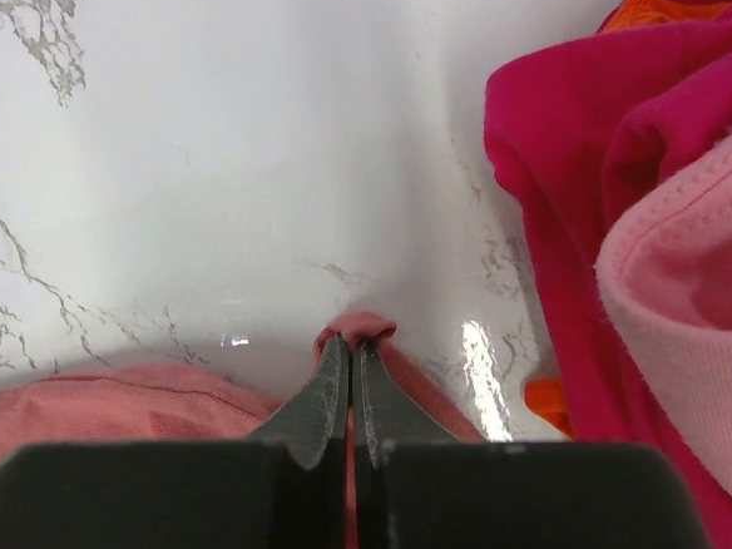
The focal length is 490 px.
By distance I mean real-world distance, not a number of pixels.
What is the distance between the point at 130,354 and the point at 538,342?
5.27 inches

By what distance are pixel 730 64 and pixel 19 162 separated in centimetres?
19.3

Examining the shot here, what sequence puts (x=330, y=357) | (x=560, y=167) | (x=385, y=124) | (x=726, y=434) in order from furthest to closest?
(x=385, y=124) → (x=330, y=357) → (x=560, y=167) → (x=726, y=434)

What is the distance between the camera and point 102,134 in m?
0.158

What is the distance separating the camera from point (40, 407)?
16.1 centimetres

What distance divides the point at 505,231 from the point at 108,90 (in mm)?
134

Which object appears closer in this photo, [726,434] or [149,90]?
[726,434]

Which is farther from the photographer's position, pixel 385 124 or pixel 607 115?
pixel 385 124

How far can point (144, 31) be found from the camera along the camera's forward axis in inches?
6.08

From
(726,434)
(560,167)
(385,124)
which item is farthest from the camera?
(385,124)

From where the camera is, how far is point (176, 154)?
15.7 centimetres

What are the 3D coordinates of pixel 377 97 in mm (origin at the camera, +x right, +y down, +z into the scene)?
(4, -54, 151)

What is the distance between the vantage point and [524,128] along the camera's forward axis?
0.105 meters

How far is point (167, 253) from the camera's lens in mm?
160

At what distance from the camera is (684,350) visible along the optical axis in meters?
0.071

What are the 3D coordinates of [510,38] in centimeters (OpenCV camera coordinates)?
(4.3, -7.0, 14.7)

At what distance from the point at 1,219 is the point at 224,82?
0.090 metres

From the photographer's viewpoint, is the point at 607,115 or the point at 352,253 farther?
the point at 352,253

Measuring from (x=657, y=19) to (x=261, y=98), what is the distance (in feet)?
0.351

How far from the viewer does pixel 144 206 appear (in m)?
0.159

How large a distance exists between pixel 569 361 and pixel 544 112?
0.066m

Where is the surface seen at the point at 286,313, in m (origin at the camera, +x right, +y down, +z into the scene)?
(-0.026, 0.013, 0.159)

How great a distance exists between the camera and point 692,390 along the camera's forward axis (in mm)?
76
